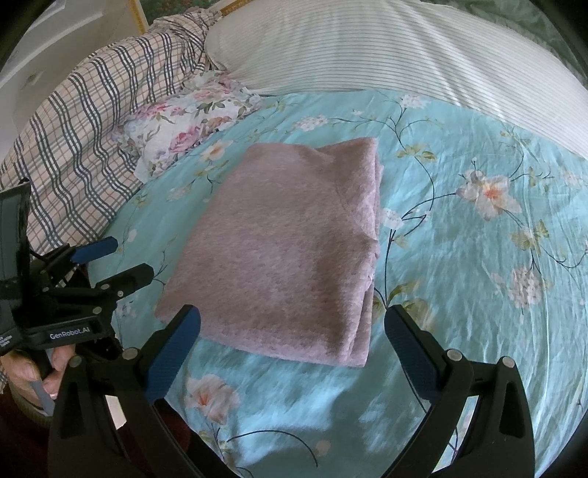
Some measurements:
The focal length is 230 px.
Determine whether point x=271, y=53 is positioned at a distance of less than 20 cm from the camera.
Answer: no
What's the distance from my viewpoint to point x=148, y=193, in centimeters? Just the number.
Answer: 49.1
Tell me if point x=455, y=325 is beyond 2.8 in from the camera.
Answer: yes
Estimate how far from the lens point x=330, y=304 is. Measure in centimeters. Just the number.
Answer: 16.6
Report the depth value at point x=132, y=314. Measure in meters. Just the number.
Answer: 0.256
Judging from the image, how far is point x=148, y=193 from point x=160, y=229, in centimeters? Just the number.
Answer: 20.6
